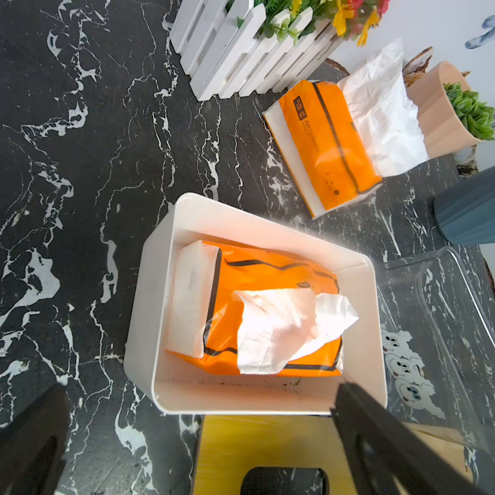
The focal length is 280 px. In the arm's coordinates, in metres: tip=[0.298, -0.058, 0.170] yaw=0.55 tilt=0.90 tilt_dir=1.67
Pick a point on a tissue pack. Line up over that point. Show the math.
Tissue pack: at (269, 274)
Where the gripper would land: (114, 363)
Offset right in the picture ≈ 0.104 m
Offset up in the picture ≈ 0.065 m
Picture right, in the arm's axes = (cos(yaw), sin(yaw)) = (cos(0.55), sin(0.55)) = (0.853, 0.523)
Picture up, in the arm's axes = (-sin(yaw), cos(yaw)) = (-0.523, 0.853)
Move = offset right × picture right + offset up × picture up = 0.104 × (0.853, 0.523) + 0.065 × (-0.523, 0.853) = (0.055, 0.110) m
Goal = tip + move = (0.298, -0.058) + (0.055, 0.110) = (0.353, 0.052) m
Distance to move = √(0.055² + 0.110²) = 0.123 m
Lined up to begin with (within 0.02 m)? 0.123 ≥ 0.02, so no
